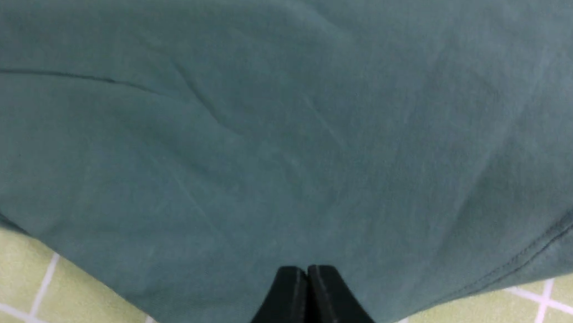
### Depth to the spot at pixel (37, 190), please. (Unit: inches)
8.8 inches

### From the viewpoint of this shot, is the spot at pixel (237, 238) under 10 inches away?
yes

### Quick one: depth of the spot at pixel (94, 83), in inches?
9.0 inches

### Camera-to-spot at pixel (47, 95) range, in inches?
9.1 inches

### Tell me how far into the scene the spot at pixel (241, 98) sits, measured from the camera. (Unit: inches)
8.8 inches

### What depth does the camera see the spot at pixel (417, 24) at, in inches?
8.8 inches

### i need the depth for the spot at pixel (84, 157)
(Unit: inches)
8.8 inches

